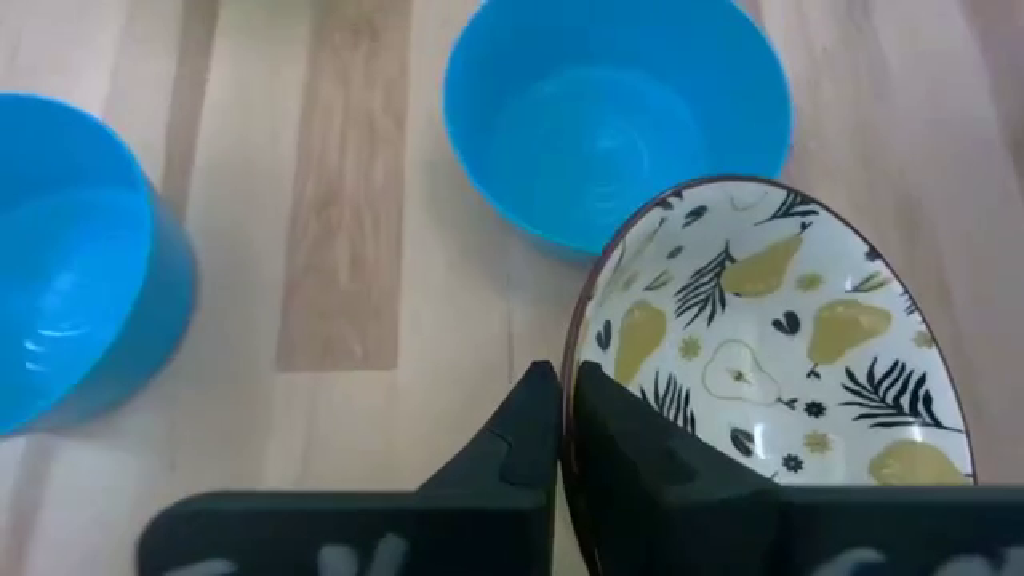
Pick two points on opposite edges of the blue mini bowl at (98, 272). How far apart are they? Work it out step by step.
Actual size ≈ 9.7 cm
Edges: (97, 120), (97, 413)
Apparent size = 413 − 120 = 293 px
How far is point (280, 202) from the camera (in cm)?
21.1
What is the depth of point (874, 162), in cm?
21.9
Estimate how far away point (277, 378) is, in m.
0.192
